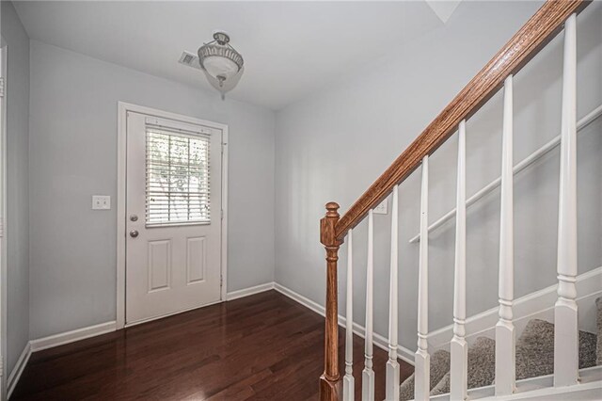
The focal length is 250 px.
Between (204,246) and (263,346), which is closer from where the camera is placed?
(263,346)

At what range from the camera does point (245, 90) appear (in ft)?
9.05

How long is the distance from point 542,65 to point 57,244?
139 inches

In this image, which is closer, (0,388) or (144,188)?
(0,388)

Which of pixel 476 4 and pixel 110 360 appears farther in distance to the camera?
pixel 110 360

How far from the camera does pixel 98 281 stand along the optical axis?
221 cm

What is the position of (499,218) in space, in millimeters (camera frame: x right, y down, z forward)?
(1145, 106, 1433)

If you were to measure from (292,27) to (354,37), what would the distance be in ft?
1.54

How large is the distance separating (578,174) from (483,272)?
0.68m

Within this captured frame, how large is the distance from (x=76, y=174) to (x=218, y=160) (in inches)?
48.9

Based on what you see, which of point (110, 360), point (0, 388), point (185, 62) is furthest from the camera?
point (185, 62)

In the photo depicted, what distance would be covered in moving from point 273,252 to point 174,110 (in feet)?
6.70

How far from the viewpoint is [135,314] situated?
238cm

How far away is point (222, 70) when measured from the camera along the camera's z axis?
174 centimetres

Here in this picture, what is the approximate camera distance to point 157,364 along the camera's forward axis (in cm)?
182

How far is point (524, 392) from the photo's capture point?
65cm

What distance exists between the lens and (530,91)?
53.2 inches

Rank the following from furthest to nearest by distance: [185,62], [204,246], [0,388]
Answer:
[204,246]
[185,62]
[0,388]

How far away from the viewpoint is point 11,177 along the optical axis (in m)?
1.54

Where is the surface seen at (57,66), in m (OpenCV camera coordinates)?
(-1.99, -1.10, 2.02)

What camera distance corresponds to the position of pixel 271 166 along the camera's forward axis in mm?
3322

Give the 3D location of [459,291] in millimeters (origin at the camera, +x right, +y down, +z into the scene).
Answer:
(480, 275, 750)

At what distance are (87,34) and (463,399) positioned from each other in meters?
3.03
